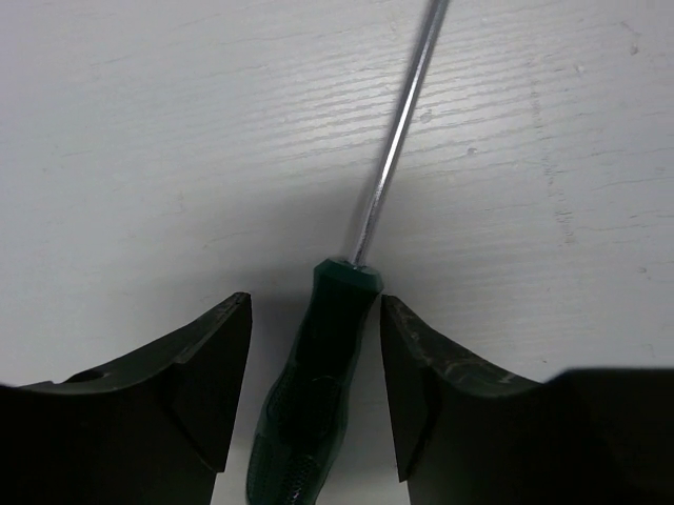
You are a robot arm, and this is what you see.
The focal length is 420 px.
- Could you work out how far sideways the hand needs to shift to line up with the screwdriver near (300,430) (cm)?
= left 0.4
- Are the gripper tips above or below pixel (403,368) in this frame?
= above
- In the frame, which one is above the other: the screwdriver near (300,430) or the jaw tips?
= the jaw tips
